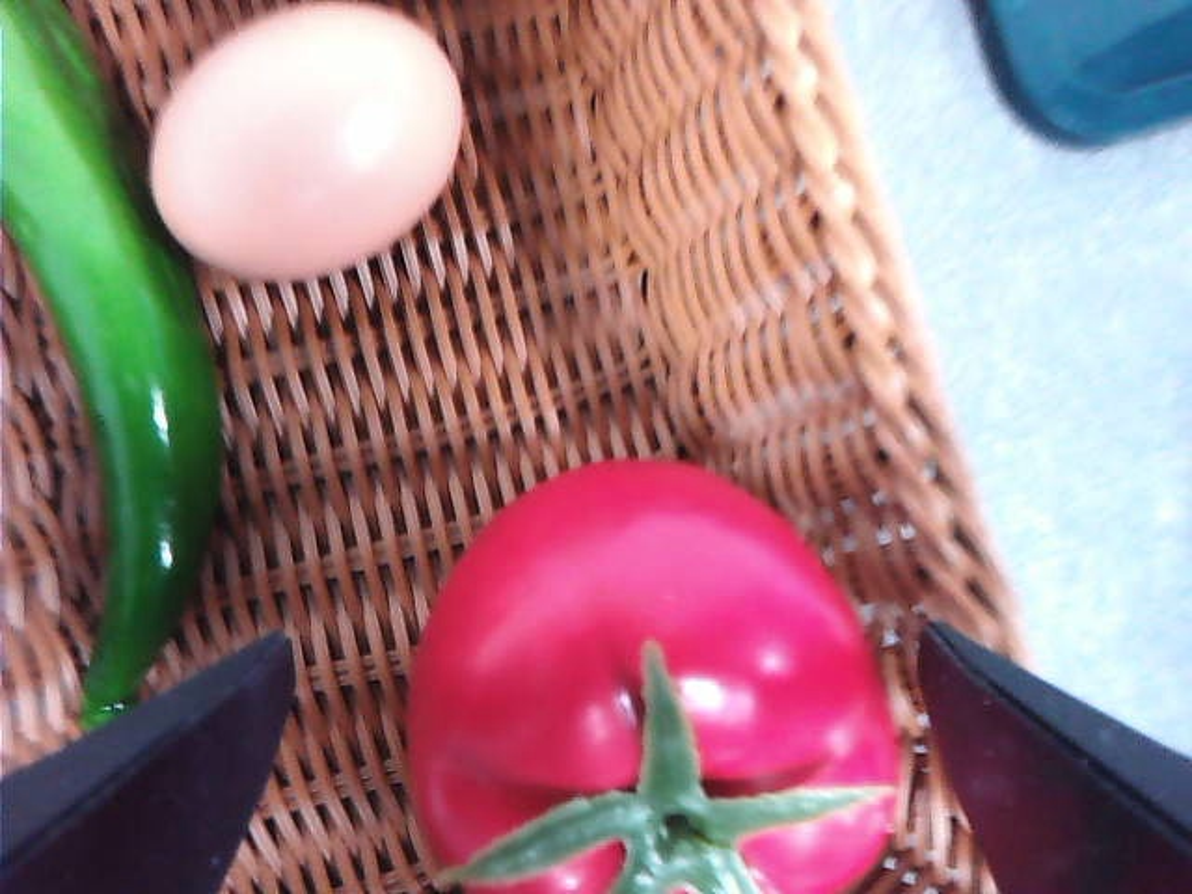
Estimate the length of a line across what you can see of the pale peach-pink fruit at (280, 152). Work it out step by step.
Real size ~ 6.2 cm
Endpoints: (160, 213), (451, 67)
Size in pixels = sqrt((451 - 160)**2 + (213 - 67)**2) = 326 px
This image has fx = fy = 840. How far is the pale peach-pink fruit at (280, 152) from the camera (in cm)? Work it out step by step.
Distance from the camera = focal length * real size / size in pixels = 840 * 6.2 / 326 = 16.0 cm
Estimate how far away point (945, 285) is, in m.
0.209
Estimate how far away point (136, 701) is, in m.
0.174
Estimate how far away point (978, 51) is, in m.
0.214
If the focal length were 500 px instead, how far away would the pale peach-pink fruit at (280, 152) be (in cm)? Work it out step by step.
Distance from the camera = focal length * real size / size in pixels = 500 * 6.2 / 326 = 9.5 cm
